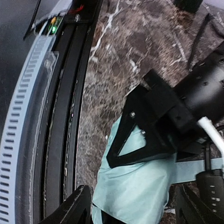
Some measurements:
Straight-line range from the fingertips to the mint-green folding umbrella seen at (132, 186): 4 cm.
